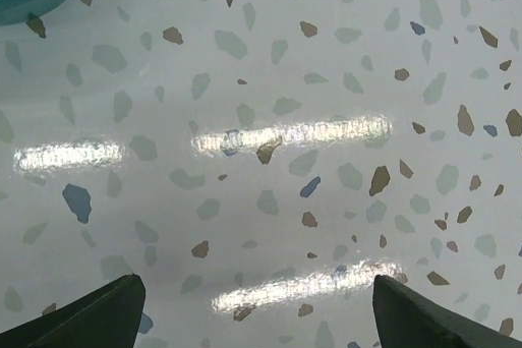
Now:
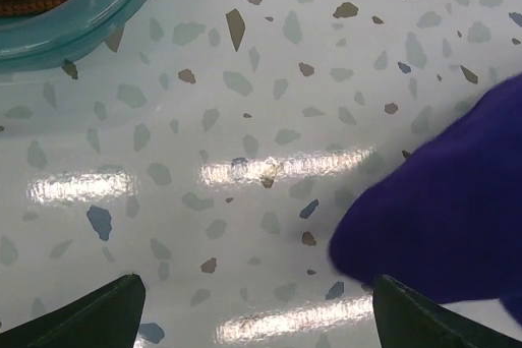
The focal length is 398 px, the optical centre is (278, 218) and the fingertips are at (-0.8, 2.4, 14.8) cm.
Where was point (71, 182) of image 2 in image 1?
[43, 158]
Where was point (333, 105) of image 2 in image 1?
[338, 70]
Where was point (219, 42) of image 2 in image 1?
out of view
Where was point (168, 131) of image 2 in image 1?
[152, 100]
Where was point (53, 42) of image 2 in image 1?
out of view
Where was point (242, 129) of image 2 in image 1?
[236, 98]
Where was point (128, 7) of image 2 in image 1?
out of view
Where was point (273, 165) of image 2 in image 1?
[270, 138]
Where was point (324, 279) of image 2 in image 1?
[325, 263]
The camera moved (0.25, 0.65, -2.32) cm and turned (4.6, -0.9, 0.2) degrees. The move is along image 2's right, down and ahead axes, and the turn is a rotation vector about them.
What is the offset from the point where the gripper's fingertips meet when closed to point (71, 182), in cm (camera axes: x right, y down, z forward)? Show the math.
In image 1: (43, 158)
Lens distortion: small
Corrected for the turn = (43, 158) rotated by (-4.6, 0.9, -0.2) degrees = (53, 192)
Parallax in x = 53 − 71 = -18 px
Pixels from centre = 53 − 278 = -225 px
Depth = (focal length × move right − pixels from centre × move ahead) / parallax = (398 × 0.25 − (-225) × (-2.32)) / (-18) = (99.5 − 522) / (-18) = -422.5 / (-18) = 23.5 cm
Right of the camera = (x − centre x) × depth / focal length = (71 − 278) × 23.5 / 398 = -12.2 cm
Down from the camera = (y − centre y) × depth / focal length = (182 − 218) × 23.5 / 398 = -2.1 cm
From the fingertips = (right, down, depth) − fingertips = (-12.2, -2.1, 23.5) − (-0.8, 2.4, 14.8) = (-11.4, -4.5, 8.7) cm
Between the fingers? no
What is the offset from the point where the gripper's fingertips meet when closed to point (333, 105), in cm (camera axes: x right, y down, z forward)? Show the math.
In image 1: (338, 70)
Lens distortion: small
Corrected for the turn = (338, 70) rotated by (-4.6, 0.9, -0.2) degrees = (342, 105)
Parallax in x = 342 − 333 = 9 px, too small to triangulate
Estimated depth ≈ 26.9 cm
Right of the camera = (x − centre x) × depth / focal length = (333 − 278) × 26.9 / 398 = 3.7 cm
Down from the camera = (y − centre y) × depth / focal length = (105 − 218) × 26.9 / 398 = -7.6 cm
From the fingertips = (right, down, depth) − fingertips = (3.7, -7.6, 26.9) − (-0.8, 2.4, 14.8) = (4.5, -10.0, 12.1) cm
Between the fingers? no
